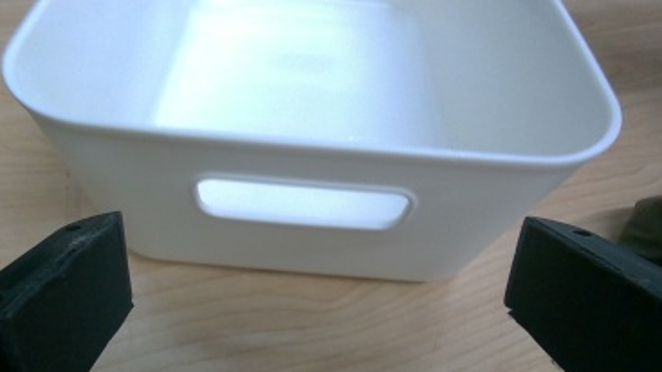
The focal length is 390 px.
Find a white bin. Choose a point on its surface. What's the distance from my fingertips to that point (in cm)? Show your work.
Where the fingertips would meet: at (314, 243), depth ~ 11.4 cm
White bin: at (377, 163), depth ~ 11.4 cm
Ahead = object depth - fingertip depth = 11.4 - 11.4 = 0.0 cm
Right of the fingertips ~ 1.8 cm
Down from the fingertips ~ -2.3 cm
Distance = sqrt(ahead**2 + right**2 + down**2) = sqrt(0.0**2 + 1.8**2 + (-2.3)**2) = 2.9 cm
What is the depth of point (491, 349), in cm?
17.5
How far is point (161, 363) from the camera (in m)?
0.165
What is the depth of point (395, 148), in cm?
11.0
